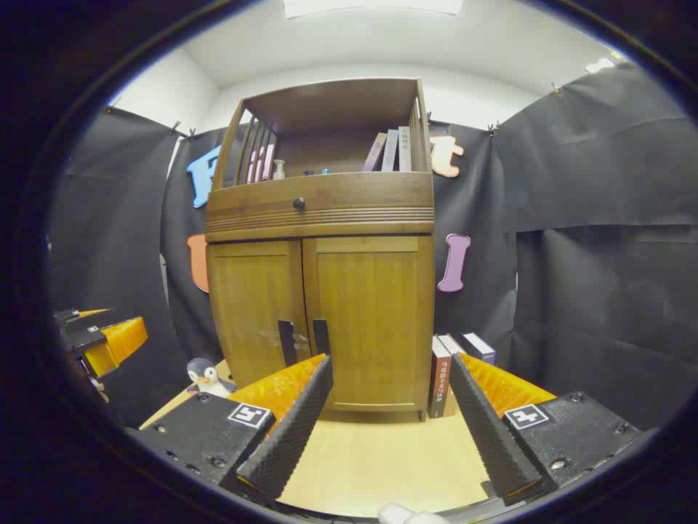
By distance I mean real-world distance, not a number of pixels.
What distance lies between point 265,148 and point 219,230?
0.432m

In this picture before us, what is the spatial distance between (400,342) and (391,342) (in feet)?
0.061

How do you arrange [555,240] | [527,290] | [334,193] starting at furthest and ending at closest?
1. [527,290]
2. [555,240]
3. [334,193]

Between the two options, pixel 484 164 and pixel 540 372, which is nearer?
pixel 540 372

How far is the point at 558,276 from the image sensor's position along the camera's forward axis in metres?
0.532

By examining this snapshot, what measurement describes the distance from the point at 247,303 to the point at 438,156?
906mm

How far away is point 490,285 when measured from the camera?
2.786ft

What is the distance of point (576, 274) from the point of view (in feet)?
1.465

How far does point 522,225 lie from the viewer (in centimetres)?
74.4

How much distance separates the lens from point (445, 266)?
83.4 cm

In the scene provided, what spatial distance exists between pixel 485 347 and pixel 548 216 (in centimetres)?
60.2

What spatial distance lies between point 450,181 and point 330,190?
66.0cm

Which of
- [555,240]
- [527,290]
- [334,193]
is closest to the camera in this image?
[334,193]

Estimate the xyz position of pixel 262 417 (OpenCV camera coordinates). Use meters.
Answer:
(-0.041, 0.072, 0.071)

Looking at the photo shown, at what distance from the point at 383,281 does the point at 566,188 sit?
0.707 m

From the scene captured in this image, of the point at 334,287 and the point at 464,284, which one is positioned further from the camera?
the point at 464,284

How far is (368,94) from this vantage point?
20.88 inches

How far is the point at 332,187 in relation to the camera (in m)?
0.403

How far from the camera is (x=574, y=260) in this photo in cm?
45.8

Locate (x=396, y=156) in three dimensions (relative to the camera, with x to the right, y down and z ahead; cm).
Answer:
(12.5, -35.2, 59.7)

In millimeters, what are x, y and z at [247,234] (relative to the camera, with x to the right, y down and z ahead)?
(-207, -62, 432)

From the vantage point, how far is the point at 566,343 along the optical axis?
0.450m

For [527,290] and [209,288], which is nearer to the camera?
[209,288]
